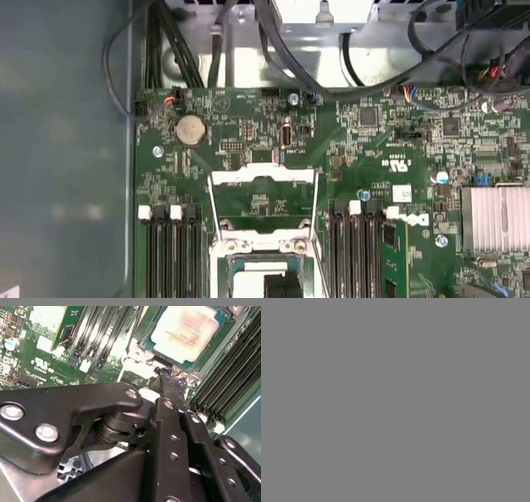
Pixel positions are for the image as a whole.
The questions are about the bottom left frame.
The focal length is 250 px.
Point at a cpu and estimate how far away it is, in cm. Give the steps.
Position in the image: (189, 321)
Edges: (161, 315), (207, 344)
Size in pixels = √((207 − 161)² + (344 − 315)²) = 54 px
Real size ≈ 4.4 cm
Distance = focal length × real size ÷ size in pixels = 250 × 4.4 ÷ 54 = 20.4 cm
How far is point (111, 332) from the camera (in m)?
0.201
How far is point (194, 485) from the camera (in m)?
0.086
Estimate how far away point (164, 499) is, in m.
0.063
